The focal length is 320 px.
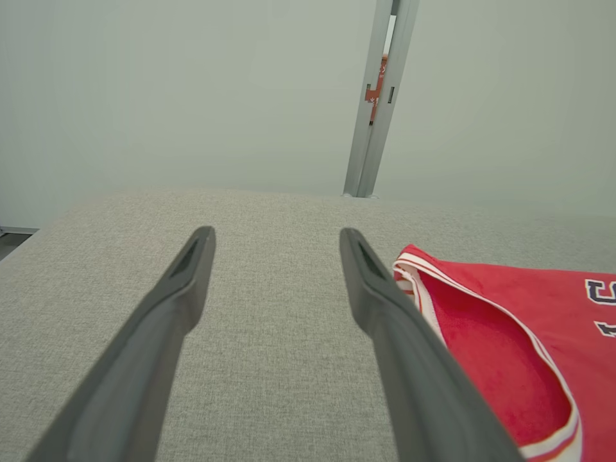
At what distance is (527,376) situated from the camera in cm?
20.9

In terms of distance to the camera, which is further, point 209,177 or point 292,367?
point 209,177

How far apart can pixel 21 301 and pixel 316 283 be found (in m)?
0.27

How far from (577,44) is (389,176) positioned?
465 millimetres

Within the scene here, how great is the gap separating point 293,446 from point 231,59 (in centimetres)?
68.3

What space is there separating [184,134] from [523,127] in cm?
79.4

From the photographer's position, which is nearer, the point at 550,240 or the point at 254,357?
the point at 254,357

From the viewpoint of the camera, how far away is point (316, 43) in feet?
2.09

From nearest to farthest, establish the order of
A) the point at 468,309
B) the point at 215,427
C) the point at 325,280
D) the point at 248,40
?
the point at 215,427, the point at 468,309, the point at 325,280, the point at 248,40

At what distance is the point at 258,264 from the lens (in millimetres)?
313

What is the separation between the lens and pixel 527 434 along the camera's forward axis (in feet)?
0.59

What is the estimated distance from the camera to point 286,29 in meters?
0.62

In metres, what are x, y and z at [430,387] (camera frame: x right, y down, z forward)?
(0.023, 0.030, 0.063)

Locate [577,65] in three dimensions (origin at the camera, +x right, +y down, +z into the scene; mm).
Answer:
(580, -359, 708)

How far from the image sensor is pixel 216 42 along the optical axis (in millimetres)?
613

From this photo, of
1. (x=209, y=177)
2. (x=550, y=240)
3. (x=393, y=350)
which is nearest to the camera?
(x=393, y=350)

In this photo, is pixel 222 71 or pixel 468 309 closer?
pixel 468 309

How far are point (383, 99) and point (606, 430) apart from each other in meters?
0.66

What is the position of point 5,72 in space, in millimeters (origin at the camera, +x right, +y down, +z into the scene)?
(-677, -358, 586)

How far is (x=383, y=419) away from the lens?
0.684ft

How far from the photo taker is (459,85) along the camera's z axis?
70.8cm

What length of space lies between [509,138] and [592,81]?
0.20m

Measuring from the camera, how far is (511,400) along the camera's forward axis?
199 millimetres
